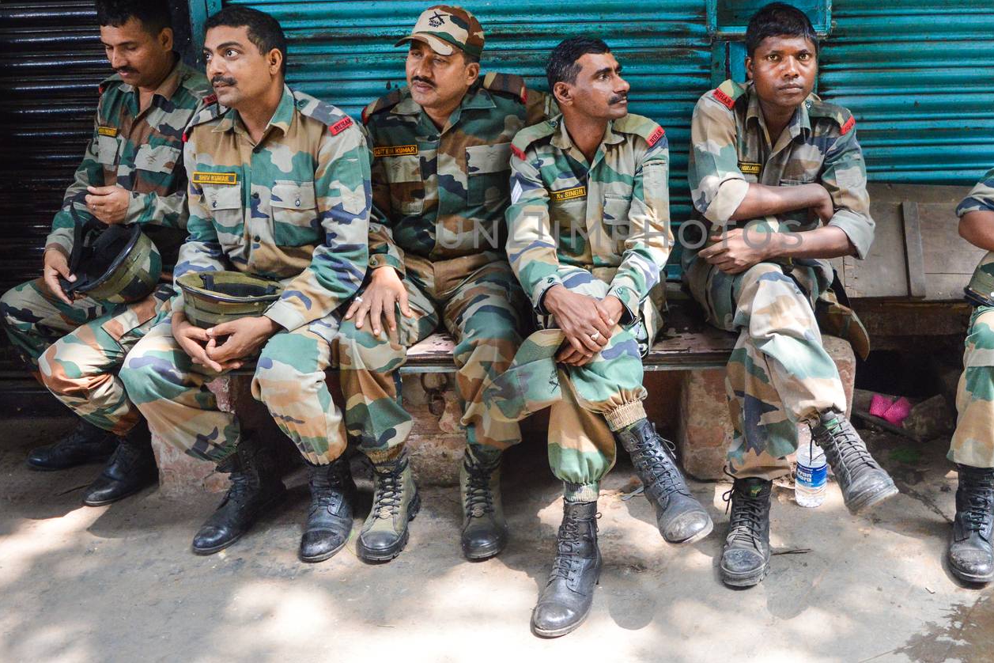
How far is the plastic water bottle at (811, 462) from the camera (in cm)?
349.4
